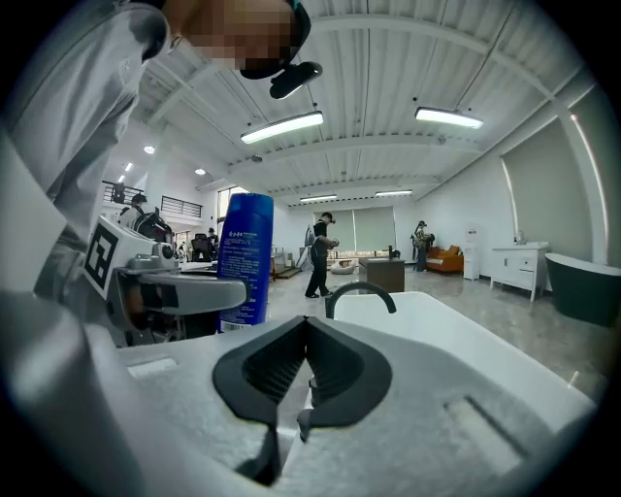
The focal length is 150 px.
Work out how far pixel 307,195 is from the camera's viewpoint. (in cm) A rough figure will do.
Estimated at 478 centimeters.
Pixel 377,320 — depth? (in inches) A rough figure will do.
That's 39 inches.
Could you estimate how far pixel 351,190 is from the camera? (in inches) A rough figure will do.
Looks like 182 inches.
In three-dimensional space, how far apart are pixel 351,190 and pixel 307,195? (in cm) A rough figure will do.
That's roughly 152 centimeters.
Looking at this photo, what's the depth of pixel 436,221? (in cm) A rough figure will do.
Looks like 387 centimeters.
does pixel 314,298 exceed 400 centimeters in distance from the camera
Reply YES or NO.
NO.
